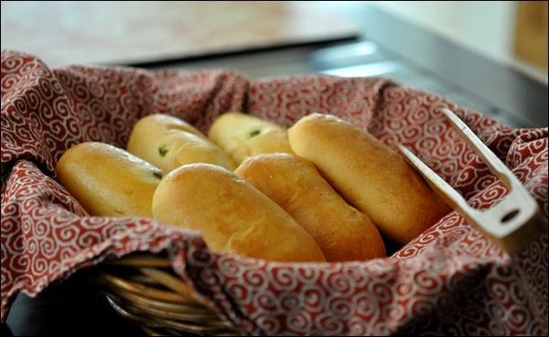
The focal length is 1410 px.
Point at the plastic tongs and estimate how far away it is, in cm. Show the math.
Position in the image: (502, 214)
Edge pixels: (398, 145), (532, 240)
Span in pixels = sqrt((532 - 398)^2 + (240 - 145)^2) = 164 px
Actual span ≈ 9.7 cm
Distance = focal length * actual span / span in pixels = 1410 * 9.7 / 164 = 83.4 cm
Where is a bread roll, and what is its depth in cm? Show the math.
Position in the image: (231, 215)
Edge pixels: (160, 182), (323, 257)
Span in pixels = sqrt((323 - 160)^2 + (257 - 182)^2) = 179 px
Actual span ≈ 11.7 cm
Distance = focal length * actual span / span in pixels = 1410 * 11.7 / 179 = 92.2 cm
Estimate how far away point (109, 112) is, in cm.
116.8
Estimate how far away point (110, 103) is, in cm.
117.3
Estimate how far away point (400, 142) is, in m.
1.12
